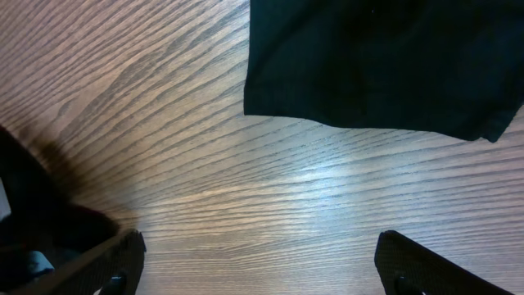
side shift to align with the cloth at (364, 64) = Right: 2 inches
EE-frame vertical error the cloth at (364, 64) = Up: 2 inches
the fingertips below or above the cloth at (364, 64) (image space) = Below
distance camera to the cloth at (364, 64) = 6 inches
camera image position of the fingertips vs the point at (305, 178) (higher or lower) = Lower
